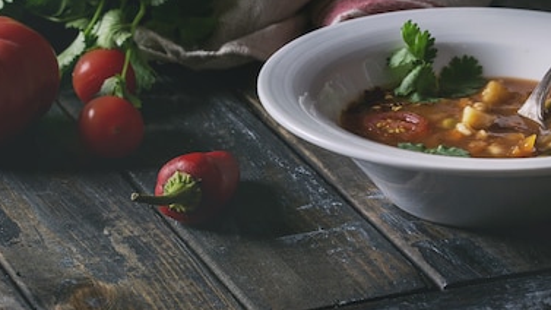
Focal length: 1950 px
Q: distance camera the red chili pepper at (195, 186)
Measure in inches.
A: 37.1 in
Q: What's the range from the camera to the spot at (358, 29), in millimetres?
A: 1031 mm
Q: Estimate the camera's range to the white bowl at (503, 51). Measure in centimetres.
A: 103.4 cm
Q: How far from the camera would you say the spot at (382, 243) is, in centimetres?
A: 93.4 cm
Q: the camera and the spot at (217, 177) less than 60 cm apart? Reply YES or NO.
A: NO
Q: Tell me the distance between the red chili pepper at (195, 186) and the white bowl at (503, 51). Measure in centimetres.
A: 19.6 cm
